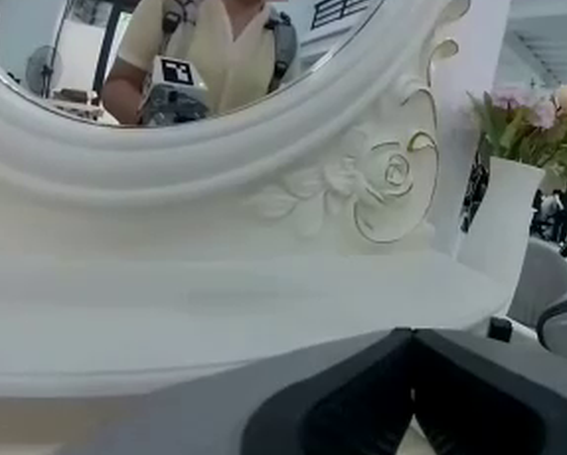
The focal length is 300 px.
pixel (405, 254) camera distance:
0.342 metres
pixel (404, 283) z-depth:
0.272 metres
pixel (404, 283) to pixel (170, 246) straight line:
0.206 metres
camera proximity pixel (453, 198) vs pixel (508, 175):
Pixel (508, 175)
pixel (477, 355) or pixel (218, 240) in front:
Pixel (477, 355)
viewer distance to pixel (170, 246):
0.250 metres
distance pixel (477, 355) to pixel (508, 175):
0.322 metres
